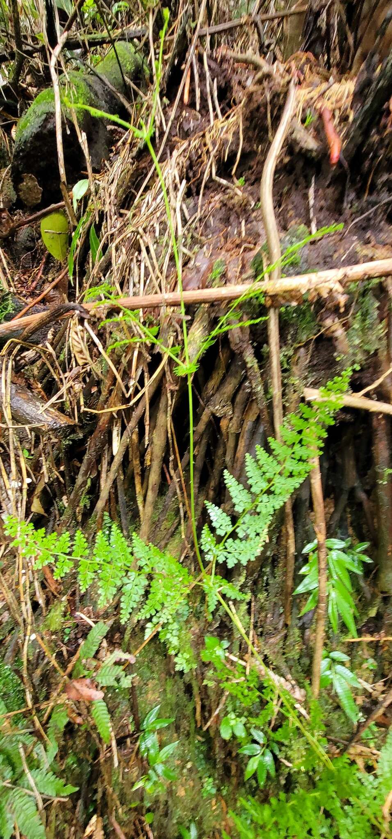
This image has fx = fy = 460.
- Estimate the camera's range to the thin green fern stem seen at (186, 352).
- 45.0 cm
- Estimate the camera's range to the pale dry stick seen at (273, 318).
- 46.0 cm
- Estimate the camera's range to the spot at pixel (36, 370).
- 64.4 cm
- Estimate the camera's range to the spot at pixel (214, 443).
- 55.8 cm
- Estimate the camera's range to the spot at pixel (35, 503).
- 61.6 cm
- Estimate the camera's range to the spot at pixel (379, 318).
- 46.5 cm
